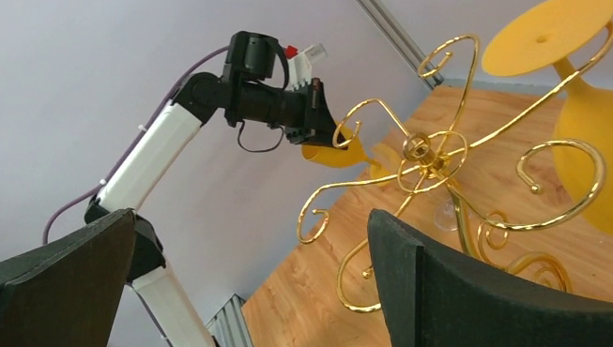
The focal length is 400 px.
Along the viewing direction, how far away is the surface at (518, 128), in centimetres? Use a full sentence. The depth of the surface at (518, 128) is 71.5 cm.
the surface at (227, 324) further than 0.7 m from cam yes
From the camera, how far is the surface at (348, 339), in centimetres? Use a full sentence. The range from the camera to the surface at (348, 339) is 67.5 cm.
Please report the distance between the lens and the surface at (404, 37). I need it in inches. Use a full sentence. From the lens, the surface at (404, 37) is about 37.3 in away.
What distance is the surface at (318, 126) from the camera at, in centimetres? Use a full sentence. The surface at (318, 126) appears at a camera distance of 63.2 cm.
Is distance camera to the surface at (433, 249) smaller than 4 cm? no
